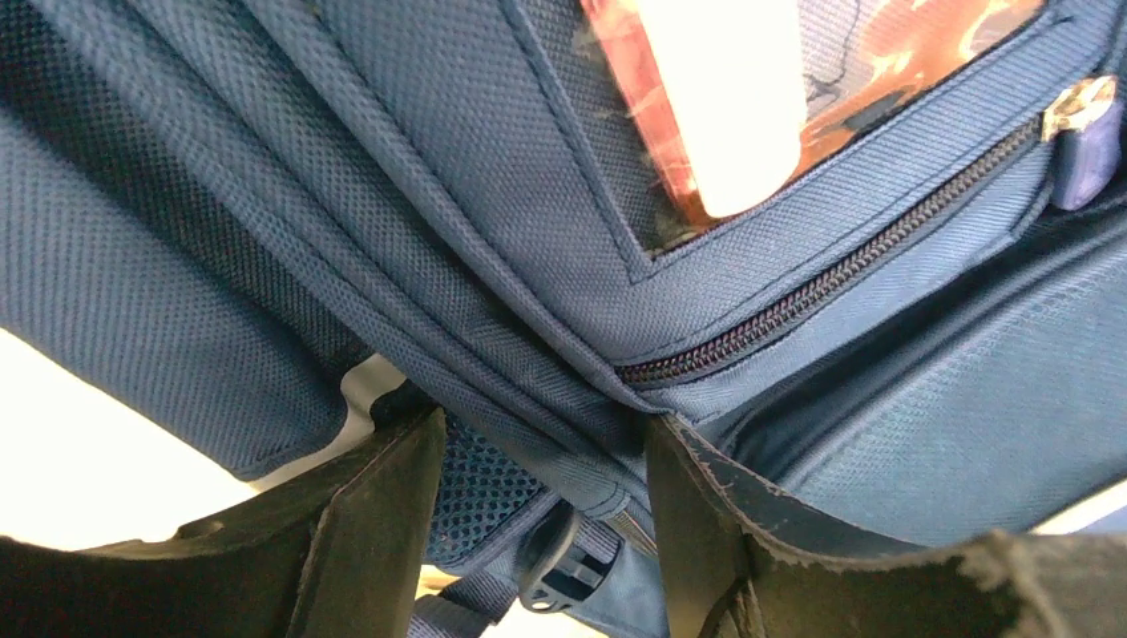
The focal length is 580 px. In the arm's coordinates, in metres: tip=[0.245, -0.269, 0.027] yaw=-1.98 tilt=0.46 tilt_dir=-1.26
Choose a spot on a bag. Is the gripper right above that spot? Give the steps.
Bag: at (437, 174)
Spot straight below the gripper: (542, 415)
Offset right in the image ≈ -0.022 m
Offset up in the image ≈ 0.071 m
Image right, in the arm's axes = (cos(yaw), sin(yaw)) = (cos(-1.98), sin(-1.98)) = (-0.398, -0.917)
Image up, in the arm's axes = (-sin(yaw), cos(yaw)) = (0.917, -0.398)
Move = offset right × image right + offset up × image up = -0.022 × (-0.398, -0.917) + 0.071 × (0.917, -0.398) = (0.074, -0.008) m
New position = tip + move = (0.245, -0.269) + (0.074, -0.008) = (0.319, -0.277) m
Distance to move = √(0.074² + (-0.008)²) = 0.074 m
Lined up (within 0.02 m)? 0.074 ≥ 0.02, so no
